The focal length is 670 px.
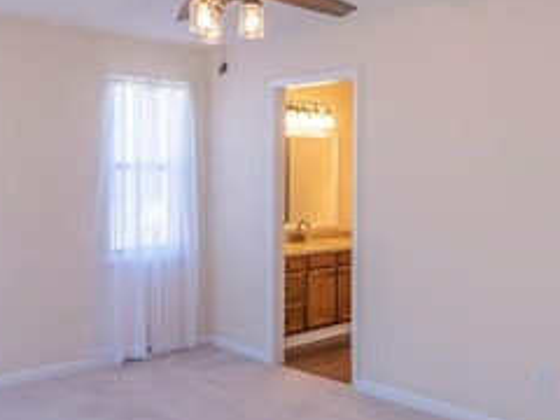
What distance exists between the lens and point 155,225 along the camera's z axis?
17.4ft

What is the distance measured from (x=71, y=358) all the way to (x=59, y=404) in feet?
2.34

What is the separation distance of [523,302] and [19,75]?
11.6 ft

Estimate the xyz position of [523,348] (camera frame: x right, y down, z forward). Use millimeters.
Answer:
(1346, 750, 3740)

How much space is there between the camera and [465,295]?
13.1 feet

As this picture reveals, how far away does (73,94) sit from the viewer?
4.85 metres

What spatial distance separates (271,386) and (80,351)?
1453 mm

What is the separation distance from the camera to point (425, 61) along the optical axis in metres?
4.09

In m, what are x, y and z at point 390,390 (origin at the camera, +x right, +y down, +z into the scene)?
(0.72, 1.14, 4.41)

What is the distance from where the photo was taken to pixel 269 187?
519 cm

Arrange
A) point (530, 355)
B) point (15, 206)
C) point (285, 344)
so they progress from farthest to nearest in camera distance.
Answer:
point (285, 344)
point (15, 206)
point (530, 355)

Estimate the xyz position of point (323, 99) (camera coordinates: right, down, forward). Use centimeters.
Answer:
(45, -115, 678)

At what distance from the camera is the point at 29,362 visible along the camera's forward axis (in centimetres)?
481

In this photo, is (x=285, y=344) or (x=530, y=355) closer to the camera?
(x=530, y=355)

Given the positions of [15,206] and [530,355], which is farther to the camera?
[15,206]

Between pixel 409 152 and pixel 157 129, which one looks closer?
pixel 409 152

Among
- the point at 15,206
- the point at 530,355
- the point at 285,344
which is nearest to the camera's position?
the point at 530,355

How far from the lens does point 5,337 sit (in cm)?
468

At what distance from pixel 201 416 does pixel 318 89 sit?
3.74 m

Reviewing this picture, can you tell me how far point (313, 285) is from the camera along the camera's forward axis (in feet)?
19.7

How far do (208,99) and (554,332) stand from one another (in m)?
3.31

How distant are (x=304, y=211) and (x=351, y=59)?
7.58 ft

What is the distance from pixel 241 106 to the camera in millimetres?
5387
